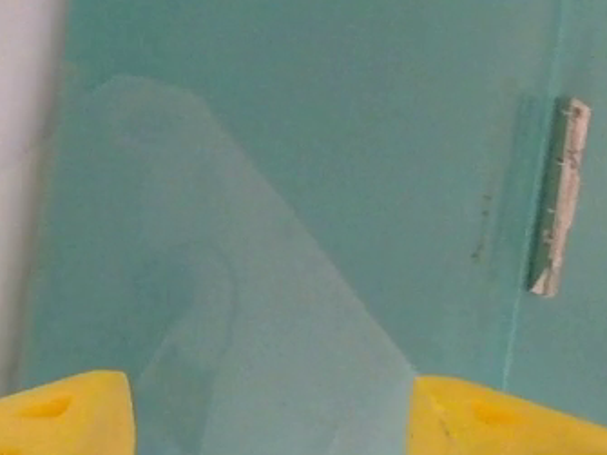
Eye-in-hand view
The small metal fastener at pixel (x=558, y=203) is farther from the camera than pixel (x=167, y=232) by 16.3 centimeters.
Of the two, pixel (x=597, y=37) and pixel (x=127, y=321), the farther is pixel (x=597, y=37).
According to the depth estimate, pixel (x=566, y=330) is 40.9 centimeters from the camera.
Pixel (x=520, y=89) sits 32.9 centimeters from the camera.
